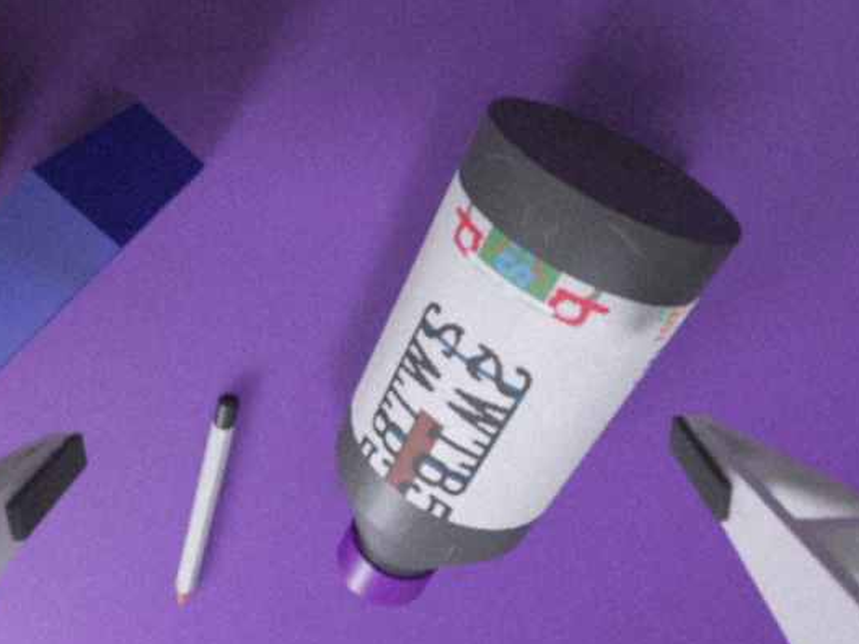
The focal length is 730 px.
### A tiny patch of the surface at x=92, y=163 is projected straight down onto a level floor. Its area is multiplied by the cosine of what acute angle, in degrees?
90

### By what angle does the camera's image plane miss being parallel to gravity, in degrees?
58

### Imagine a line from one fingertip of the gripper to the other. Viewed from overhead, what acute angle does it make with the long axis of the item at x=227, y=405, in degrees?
70

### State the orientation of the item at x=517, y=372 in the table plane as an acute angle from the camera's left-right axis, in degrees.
67

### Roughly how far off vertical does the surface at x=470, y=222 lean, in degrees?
33

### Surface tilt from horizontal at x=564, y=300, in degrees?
8

